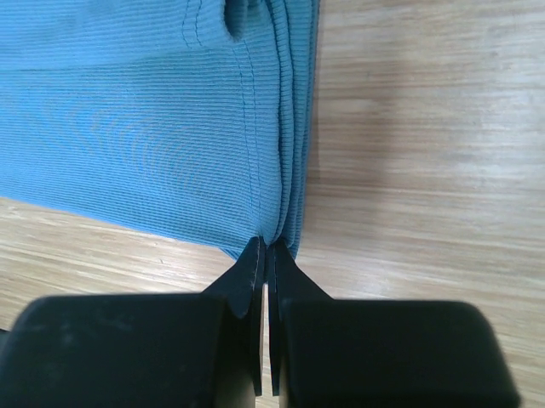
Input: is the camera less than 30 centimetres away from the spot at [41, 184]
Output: yes
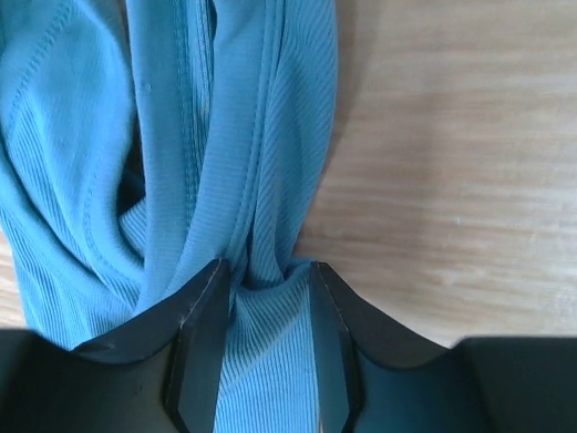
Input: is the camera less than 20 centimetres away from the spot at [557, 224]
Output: yes
